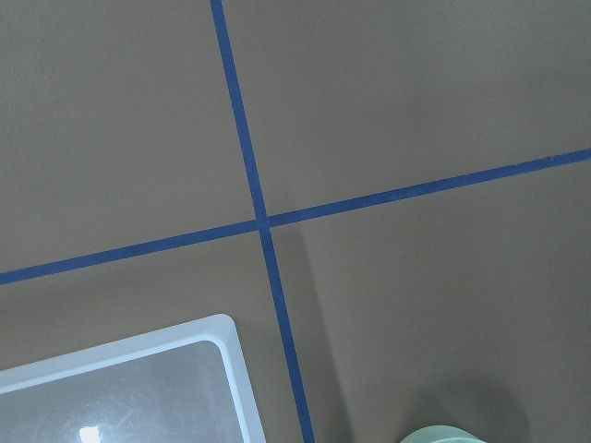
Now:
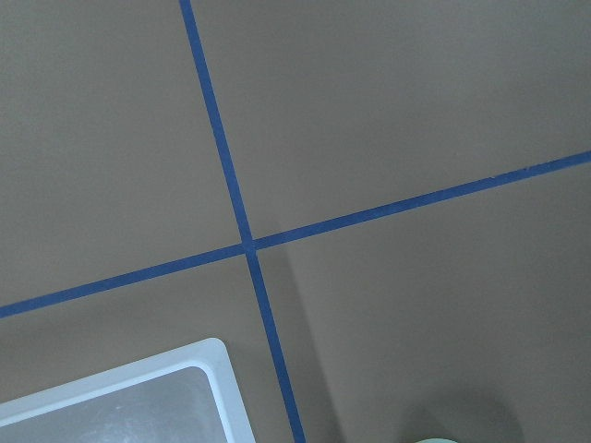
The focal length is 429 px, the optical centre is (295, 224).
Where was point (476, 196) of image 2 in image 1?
[498, 183]
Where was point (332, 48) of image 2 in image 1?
[359, 21]
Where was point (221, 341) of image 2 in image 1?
[230, 318]
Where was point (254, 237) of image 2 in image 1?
[269, 214]
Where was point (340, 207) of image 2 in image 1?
[358, 187]
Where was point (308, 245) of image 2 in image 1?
[324, 224]
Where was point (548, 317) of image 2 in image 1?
[562, 310]
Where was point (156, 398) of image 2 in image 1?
[162, 372]
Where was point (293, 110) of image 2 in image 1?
[315, 84]
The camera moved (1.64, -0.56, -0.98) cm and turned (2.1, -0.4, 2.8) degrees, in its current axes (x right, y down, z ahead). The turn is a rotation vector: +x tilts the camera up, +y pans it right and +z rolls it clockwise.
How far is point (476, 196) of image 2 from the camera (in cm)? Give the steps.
Same point in image 1: (498, 183)
Lens distortion: small
With the camera's turn undone = (498, 183) rotated by (-2.1, 0.4, -2.8) degrees = (499, 189)
Disparity in x = 499 − 476 = 23 px
Pixels from centre = 499 − 295 = 204 px
Depth = (focal length × move right − pixels from centre × move ahead) ÷ disparity = (429 × 1.64 − 204 × (-0.98)) ÷ 23 = (703.56 − (-199.92)) ÷ 23 = 903.48 ÷ 23 = 39.3 cm
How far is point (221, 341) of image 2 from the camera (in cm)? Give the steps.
Same point in image 1: (230, 318)
Lens distortion: small
With the camera's turn undone = (230, 318) rotated by (-2.1, 0.4, -2.8) degrees = (238, 338)
Disparity in x = 238 − 221 = 17 px
Pixels from centre = 238 − 295 = -57 px
Depth = (focal length × move right − pixels from centre × move ahead) ÷ disparity = (429 × 1.64 − (-57) × (-0.98)) ÷ 17 = (703.56 − 55.86) ÷ 17 = 647.7 ÷ 17 = 38.1 cm
